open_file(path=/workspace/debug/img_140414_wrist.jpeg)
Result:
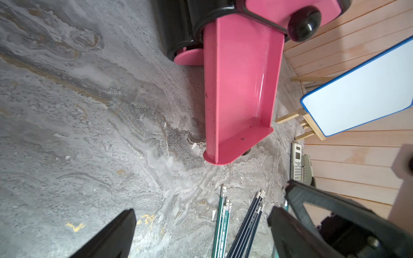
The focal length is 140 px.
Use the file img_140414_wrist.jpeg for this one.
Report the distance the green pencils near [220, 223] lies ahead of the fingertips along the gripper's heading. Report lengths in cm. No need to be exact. 11 cm
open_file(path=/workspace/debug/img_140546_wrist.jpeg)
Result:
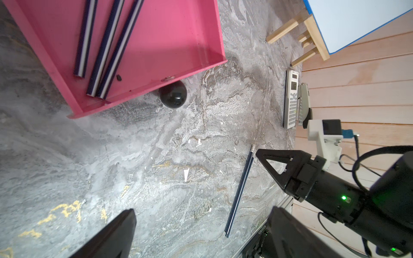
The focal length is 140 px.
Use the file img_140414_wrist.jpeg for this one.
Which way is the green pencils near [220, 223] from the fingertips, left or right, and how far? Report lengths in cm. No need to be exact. right 4 cm
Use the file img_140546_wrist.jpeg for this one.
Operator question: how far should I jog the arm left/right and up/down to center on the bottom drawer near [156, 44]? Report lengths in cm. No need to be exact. left 5 cm, up 10 cm
